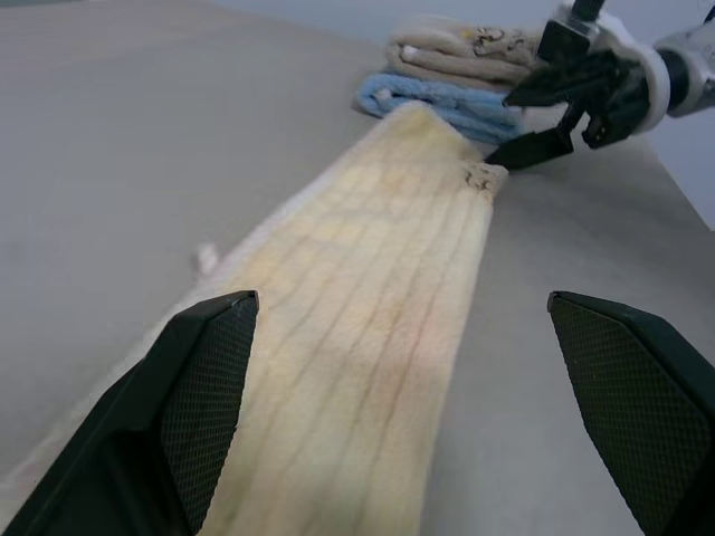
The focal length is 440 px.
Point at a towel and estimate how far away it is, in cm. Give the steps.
Location: (475, 112)
Endpoints: (360, 87), (519, 124)
Apparent span = sqrt((519 - 360)**2 + (124 - 87)**2) = 163 px
Actual span ~ 15.7 cm
Depth = focal length * actual span / apparent span = 440 * 15.7 / 163 = 42.4 cm
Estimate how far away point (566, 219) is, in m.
0.317
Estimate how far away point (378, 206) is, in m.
0.273
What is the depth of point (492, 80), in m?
0.416
